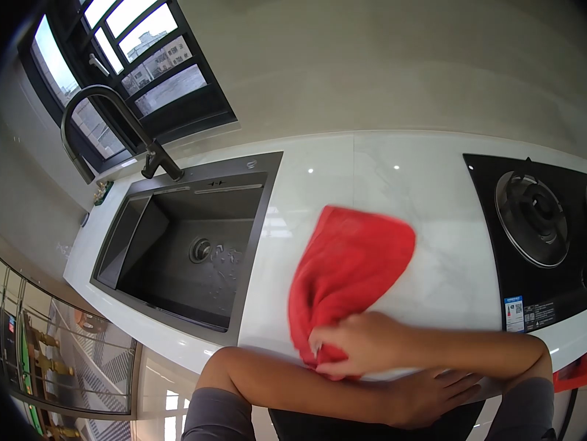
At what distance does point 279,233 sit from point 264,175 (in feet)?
0.614

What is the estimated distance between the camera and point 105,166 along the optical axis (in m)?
1.008

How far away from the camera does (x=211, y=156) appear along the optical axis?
2.181 feet

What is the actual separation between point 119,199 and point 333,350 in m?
1.070

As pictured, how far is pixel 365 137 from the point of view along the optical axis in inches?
19.95

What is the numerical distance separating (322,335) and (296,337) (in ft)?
0.197

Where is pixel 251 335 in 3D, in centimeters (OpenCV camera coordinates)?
(-7.4, 19.3, 34.0)

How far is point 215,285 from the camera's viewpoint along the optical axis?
69.8 cm

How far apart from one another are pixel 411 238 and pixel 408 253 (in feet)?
0.091

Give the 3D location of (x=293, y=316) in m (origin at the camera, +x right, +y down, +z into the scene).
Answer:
(-0.002, 0.138, 0.304)

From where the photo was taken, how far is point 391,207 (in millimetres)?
390

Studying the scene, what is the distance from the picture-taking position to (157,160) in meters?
0.570

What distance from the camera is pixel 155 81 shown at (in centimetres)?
54.5

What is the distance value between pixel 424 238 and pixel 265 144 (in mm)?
475

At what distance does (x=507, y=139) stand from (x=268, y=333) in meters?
0.769

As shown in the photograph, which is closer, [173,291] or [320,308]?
[320,308]

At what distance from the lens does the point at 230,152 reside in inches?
25.38

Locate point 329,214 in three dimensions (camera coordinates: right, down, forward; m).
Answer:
(0.065, -0.011, 0.399)

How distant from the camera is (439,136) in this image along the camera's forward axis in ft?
1.469
